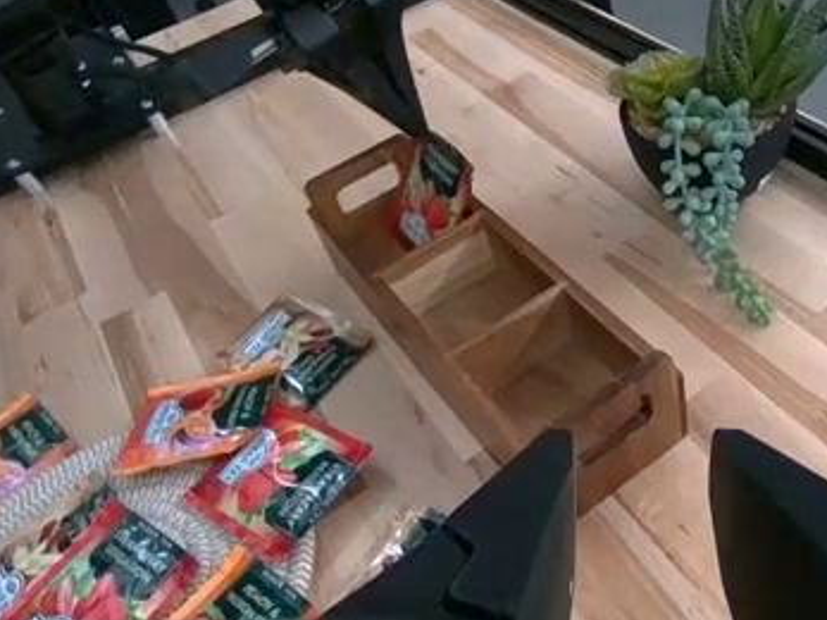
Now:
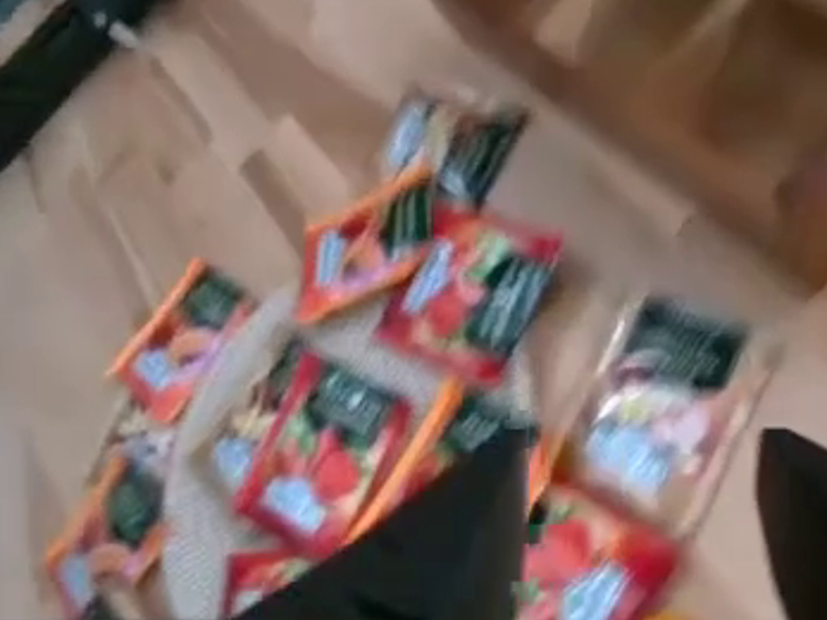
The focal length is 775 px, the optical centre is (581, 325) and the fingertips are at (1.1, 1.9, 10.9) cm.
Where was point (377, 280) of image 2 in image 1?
[202, 449]
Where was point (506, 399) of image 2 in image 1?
[287, 574]
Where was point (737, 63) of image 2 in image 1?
[538, 346]
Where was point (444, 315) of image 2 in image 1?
[253, 492]
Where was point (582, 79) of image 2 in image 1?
[418, 328]
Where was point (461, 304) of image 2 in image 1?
[271, 485]
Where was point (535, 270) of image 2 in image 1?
[342, 470]
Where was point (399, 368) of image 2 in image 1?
[197, 531]
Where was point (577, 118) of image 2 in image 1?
[409, 356]
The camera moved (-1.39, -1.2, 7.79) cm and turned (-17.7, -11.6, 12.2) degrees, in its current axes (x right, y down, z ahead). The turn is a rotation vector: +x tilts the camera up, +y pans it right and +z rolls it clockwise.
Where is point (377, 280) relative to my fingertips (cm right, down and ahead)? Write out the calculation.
In image 1: (202, 449)
Lens distortion: small, but the parallax is too slight for a reliable depth
Depth by eye ~ 34.0 cm
Right of the camera = (x - centre x) * depth / focal length = (377 - 581) * 34.0 / 775 = -8.9 cm
Down from the camera = (y - centre y) * depth / focal length = (280 - 325) * 34.0 / 775 = -2.0 cm
From the fingertips = (right, down, depth) - fingertips = (-8.9, -2.0, 34.0) - (1.1, 1.9, 10.9) = (-10.0, -3.9, 23.1) cm
Between the fingers? no
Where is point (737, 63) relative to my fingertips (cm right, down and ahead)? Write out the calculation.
In image 1: (538, 346)
Lens distortion: small
Without the rotation = (538, 346) rotated by (17.7, 11.6, -12.2) degrees = (676, 93)
Shift in x = 676 - 737 = -61 px
Pixels from centre = 676 - 581 = 95 px
Depth = (focal length * move right - pixels from centre * move ahead) / shift = (775 * (-1.39) - 95 * 7.79) / (-61) = (-1077.25 - 740.05) / (-61) = -1817.3 / (-61) = 29.8 cm
Right of the camera = (x - centre x) * depth / focal length = (737 - 581) * 29.8 / 775 = 6.0 cm
Down from the camera = (y - centre y) * depth / focal length = (63 - 325) * 29.8 / 775 = -10.1 cm
From the fingertips = (right, down, depth) - fingertips = (6.0, -10.1, 29.8) - (1.1, 1.9, 10.9) = (4.9, -12.0, 18.9) cm
Between the fingers? no
